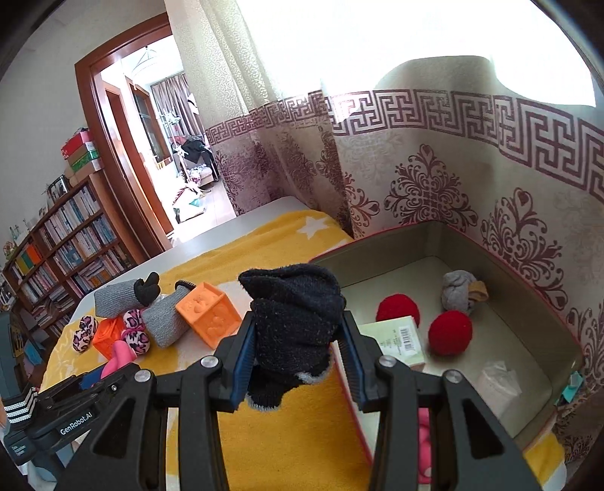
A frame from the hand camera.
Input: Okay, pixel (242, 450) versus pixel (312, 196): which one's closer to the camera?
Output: Pixel (242, 450).
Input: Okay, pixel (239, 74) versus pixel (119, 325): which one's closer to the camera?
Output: Pixel (119, 325).
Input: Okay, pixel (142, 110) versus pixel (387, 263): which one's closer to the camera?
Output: Pixel (387, 263).
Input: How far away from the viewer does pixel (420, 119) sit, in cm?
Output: 20.6 cm.
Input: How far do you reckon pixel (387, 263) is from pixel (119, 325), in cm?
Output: 40.0 cm.
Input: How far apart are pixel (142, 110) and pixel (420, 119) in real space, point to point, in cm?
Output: 454.2 cm.
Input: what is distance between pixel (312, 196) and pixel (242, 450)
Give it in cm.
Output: 45.5 cm.
